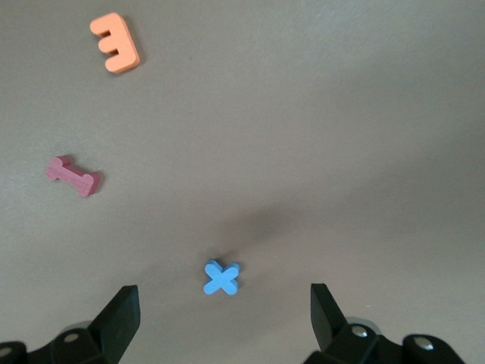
The orange letter: how do the jaws need to move on all three axes to get there?
A. right: 2.8 inches / down: 6.0 inches / forward: 1.4 inches
B. right: 2.8 inches / up: 6.0 inches / forward: 1.4 inches
C. left: 2.8 inches / up: 6.0 inches / forward: 1.4 inches
D. left: 2.8 inches / down: 6.0 inches / forward: 1.4 inches
C
